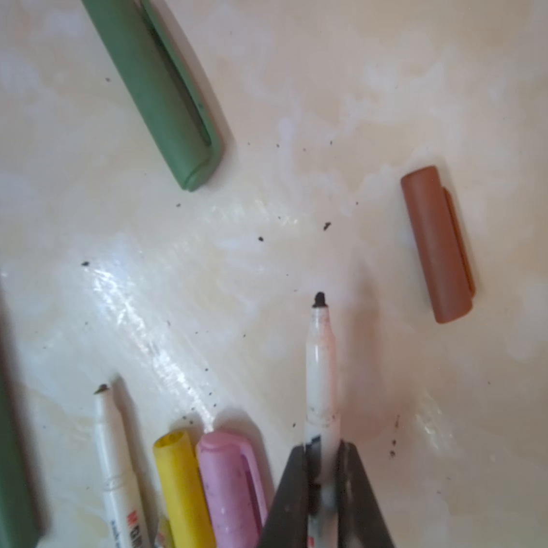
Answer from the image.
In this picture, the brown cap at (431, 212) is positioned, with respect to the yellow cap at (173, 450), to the right.
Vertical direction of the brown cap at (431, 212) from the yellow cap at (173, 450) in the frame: up
